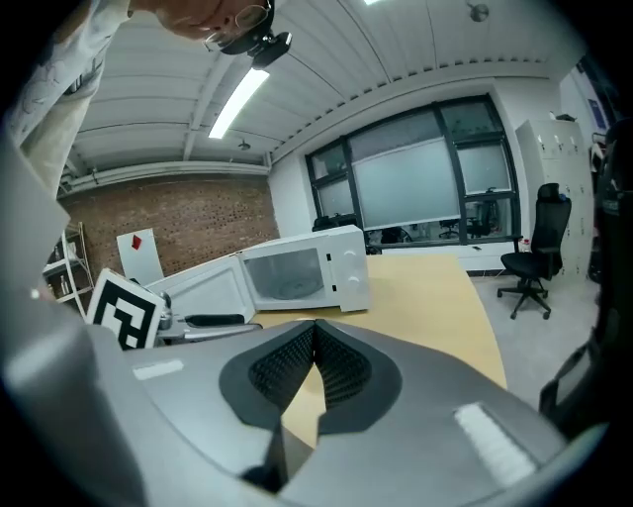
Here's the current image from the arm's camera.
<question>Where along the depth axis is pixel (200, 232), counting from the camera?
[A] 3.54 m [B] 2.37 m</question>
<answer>B</answer>
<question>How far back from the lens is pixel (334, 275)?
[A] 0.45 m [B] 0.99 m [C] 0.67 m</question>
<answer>A</answer>
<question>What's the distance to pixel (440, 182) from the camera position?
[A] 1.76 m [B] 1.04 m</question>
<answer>A</answer>
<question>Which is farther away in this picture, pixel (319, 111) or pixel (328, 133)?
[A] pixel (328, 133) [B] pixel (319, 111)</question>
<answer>A</answer>
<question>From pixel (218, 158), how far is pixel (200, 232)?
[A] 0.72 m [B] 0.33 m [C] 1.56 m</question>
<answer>C</answer>
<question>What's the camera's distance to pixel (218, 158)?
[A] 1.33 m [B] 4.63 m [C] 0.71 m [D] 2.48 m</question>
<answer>D</answer>
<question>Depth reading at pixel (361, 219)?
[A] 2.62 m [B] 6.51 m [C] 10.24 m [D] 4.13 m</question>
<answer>A</answer>
